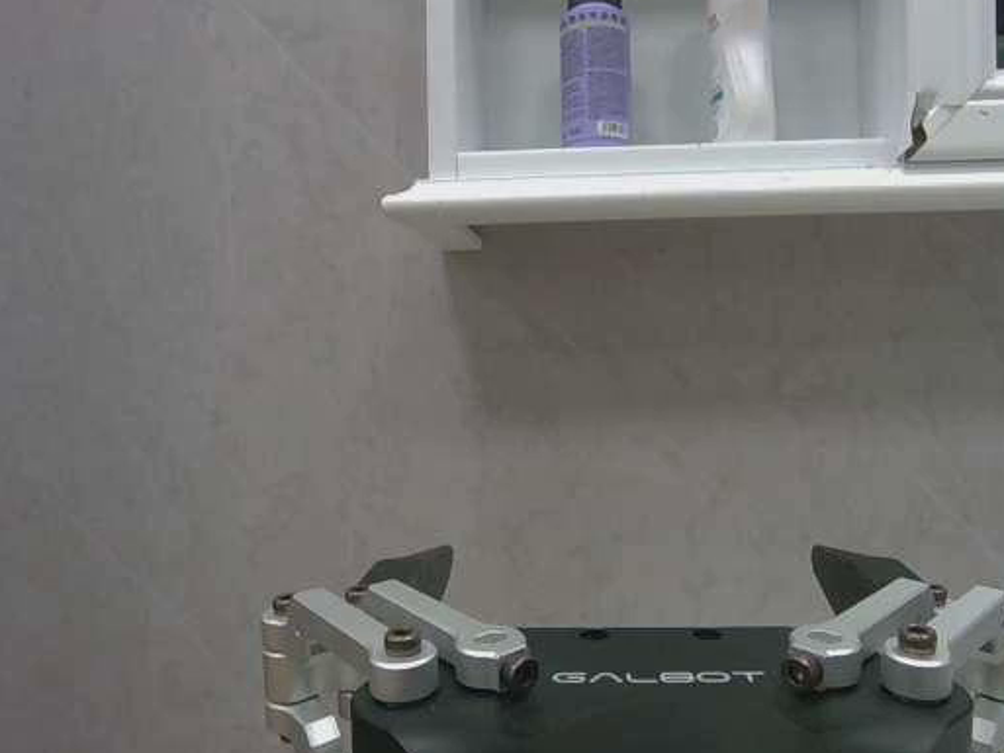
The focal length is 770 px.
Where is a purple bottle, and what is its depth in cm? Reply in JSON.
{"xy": [593, 26], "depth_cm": 46.7}
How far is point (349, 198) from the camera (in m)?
0.57
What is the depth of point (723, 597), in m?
0.55
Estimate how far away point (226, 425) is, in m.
0.57
